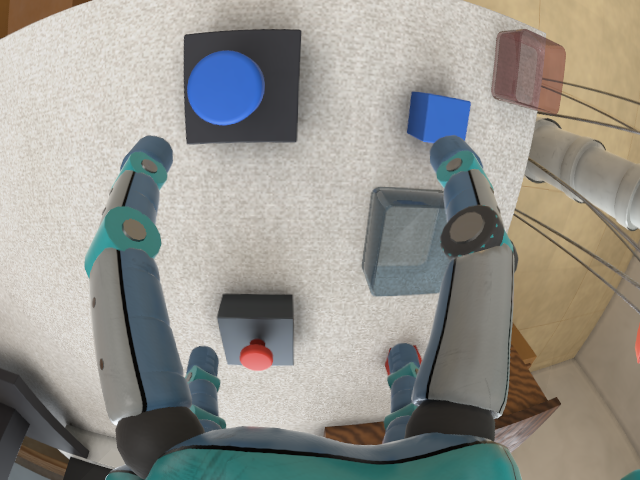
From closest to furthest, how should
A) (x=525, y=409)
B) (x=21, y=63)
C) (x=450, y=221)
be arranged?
(x=450, y=221), (x=21, y=63), (x=525, y=409)

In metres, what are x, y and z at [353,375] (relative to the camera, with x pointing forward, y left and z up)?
(0.534, -0.062, -0.251)

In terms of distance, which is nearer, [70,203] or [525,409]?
[70,203]

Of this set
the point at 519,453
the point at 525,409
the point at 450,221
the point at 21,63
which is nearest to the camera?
the point at 450,221

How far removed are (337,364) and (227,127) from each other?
427 millimetres

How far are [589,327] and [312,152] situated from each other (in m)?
3.07

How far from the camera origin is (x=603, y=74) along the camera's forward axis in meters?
0.96

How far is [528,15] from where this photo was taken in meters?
0.85

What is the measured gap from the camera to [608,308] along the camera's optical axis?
1.84 metres

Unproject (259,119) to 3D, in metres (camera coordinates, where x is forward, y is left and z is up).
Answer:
(0.246, 0.051, 0.102)

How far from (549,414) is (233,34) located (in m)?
1.08

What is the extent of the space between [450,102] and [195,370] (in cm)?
30.7

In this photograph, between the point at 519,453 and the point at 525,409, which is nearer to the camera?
the point at 525,409

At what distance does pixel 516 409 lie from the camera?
2.088 ft

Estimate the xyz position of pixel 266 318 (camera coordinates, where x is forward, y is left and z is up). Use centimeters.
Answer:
(38.0, 6.8, -9.9)

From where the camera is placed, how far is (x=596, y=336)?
1.94m

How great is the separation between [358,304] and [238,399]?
330 millimetres

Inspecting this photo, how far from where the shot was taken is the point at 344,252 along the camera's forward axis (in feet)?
1.32

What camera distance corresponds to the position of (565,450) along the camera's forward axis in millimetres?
1394

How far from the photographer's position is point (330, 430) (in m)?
0.62

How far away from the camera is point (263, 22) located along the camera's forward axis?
259 millimetres

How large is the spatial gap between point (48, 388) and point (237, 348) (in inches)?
26.72
